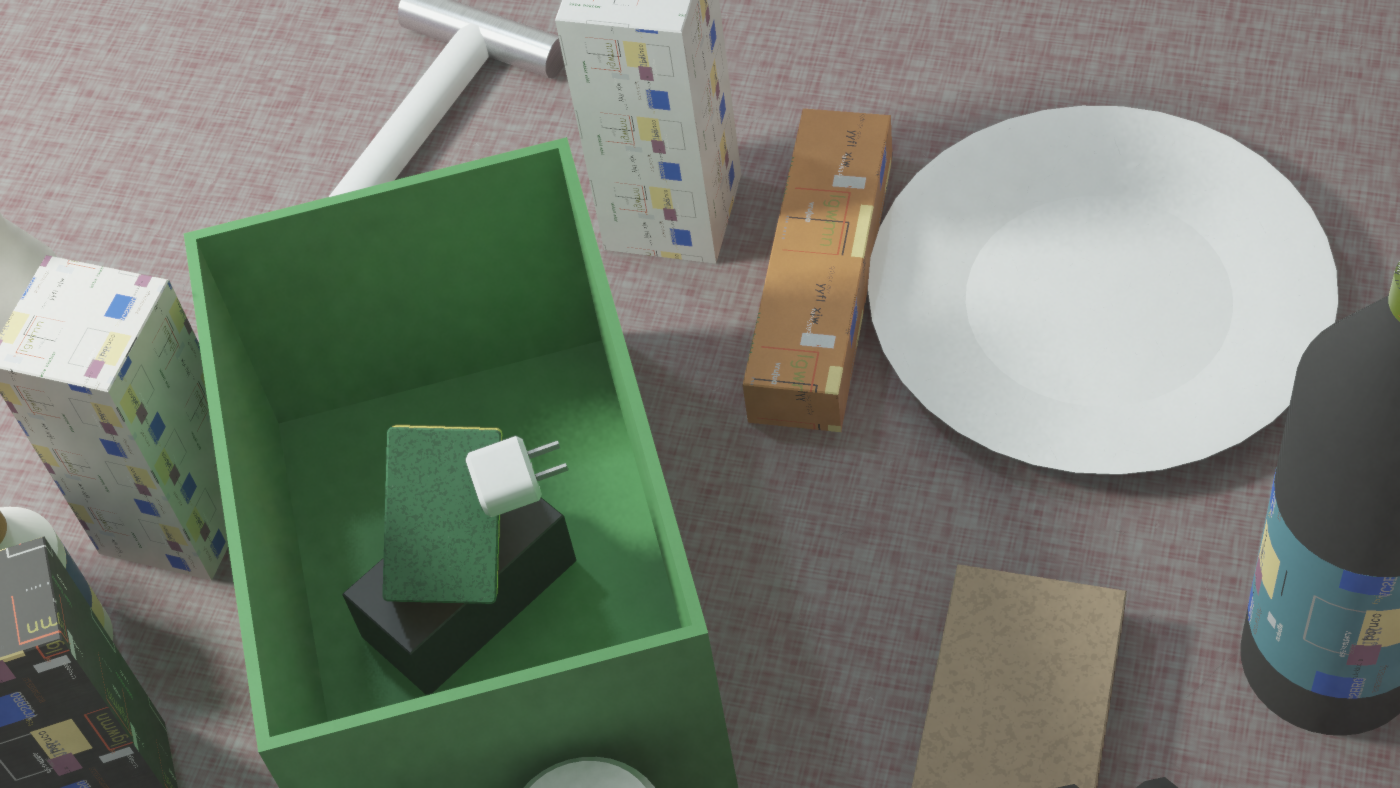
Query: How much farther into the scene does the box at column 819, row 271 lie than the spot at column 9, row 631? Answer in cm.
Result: 26.1
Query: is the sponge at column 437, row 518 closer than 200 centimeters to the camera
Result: yes
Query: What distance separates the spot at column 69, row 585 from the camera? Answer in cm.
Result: 104.3
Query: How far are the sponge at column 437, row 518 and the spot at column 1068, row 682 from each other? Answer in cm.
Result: 32.1
